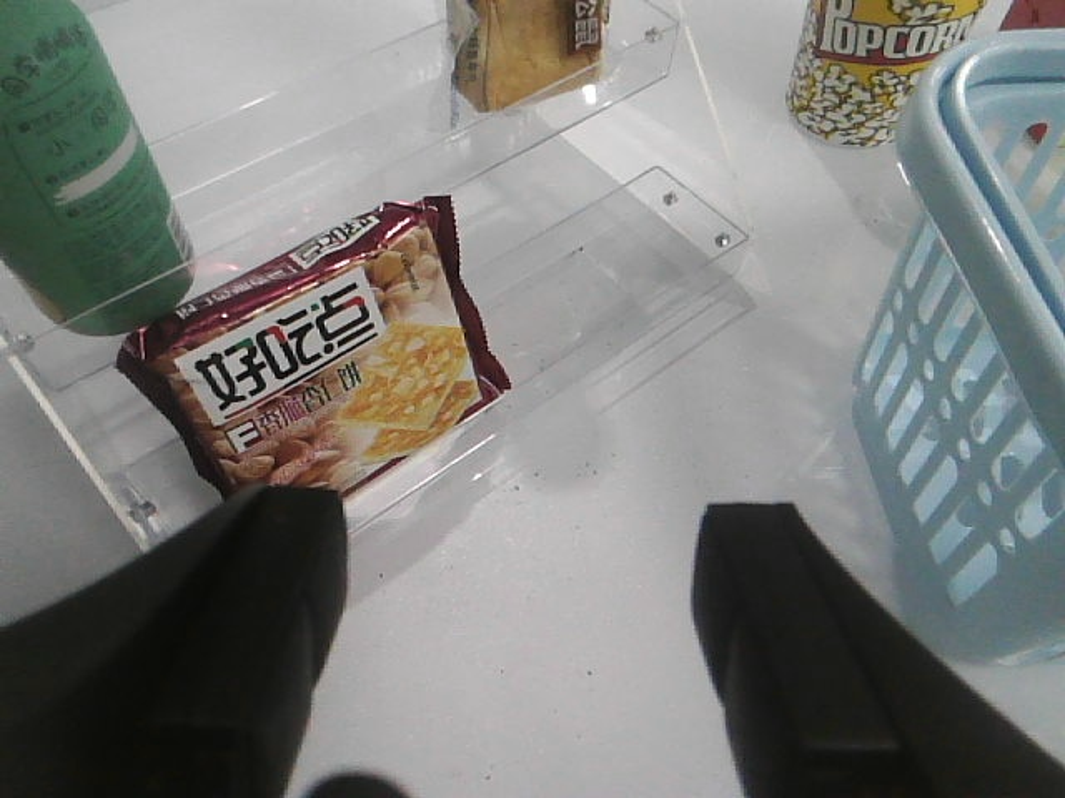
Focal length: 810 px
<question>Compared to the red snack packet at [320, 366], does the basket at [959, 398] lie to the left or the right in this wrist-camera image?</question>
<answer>Right.</answer>
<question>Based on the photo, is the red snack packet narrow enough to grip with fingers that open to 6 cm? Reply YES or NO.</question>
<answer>NO.</answer>
